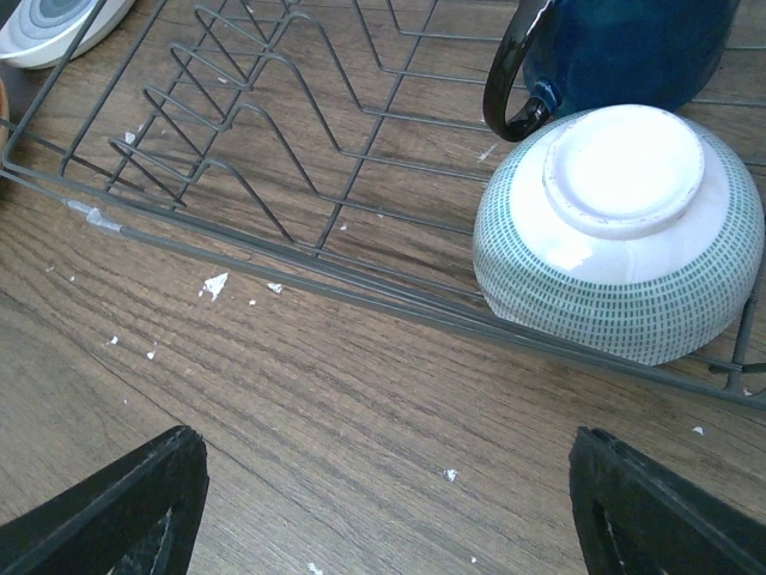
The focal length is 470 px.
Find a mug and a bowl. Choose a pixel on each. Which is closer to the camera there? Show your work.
Mug: pixel (591, 54), depth ≈ 18.7 cm
Bowl: pixel (618, 234), depth ≈ 15.0 cm
Compare the depths: 15.0 < 18.7
Closer: bowl
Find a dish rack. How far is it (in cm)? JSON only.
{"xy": [306, 146], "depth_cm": 30.4}
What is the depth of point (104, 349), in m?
0.298
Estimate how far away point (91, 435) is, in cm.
27.9
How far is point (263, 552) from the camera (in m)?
0.225
